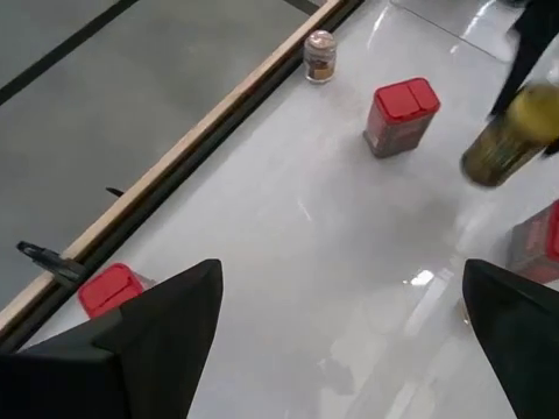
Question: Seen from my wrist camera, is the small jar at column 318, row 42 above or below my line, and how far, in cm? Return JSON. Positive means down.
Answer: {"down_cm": -9}

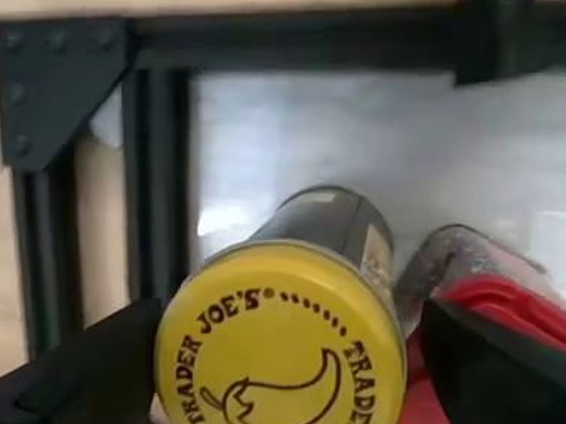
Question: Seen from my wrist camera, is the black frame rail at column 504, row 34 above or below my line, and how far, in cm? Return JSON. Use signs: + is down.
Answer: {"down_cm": -6}

